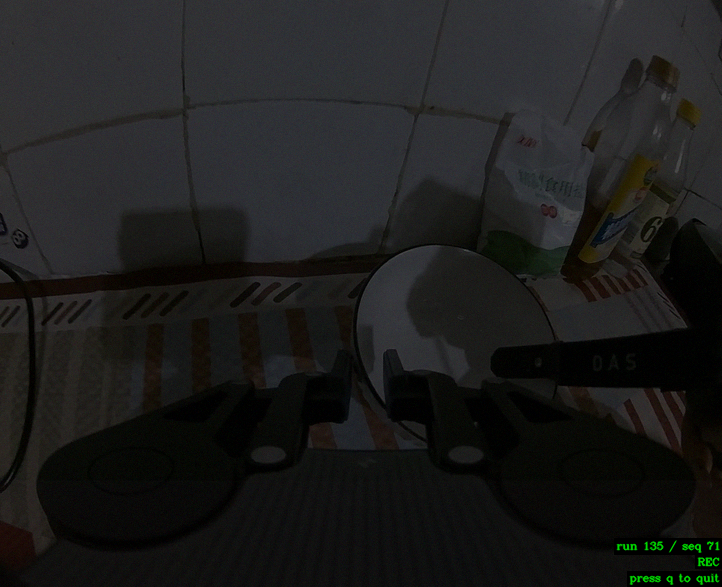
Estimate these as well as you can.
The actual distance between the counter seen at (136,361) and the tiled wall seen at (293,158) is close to 17 cm.
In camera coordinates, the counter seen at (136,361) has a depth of 18 cm.
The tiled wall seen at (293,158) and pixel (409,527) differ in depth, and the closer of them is pixel (409,527).
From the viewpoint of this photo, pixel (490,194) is 27 cm away.
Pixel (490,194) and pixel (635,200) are 16 cm apart.
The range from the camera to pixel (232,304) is 22 cm.
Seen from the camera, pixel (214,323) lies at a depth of 21 cm.
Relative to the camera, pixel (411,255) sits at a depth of 20 cm.
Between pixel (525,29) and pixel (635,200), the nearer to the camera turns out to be pixel (525,29).
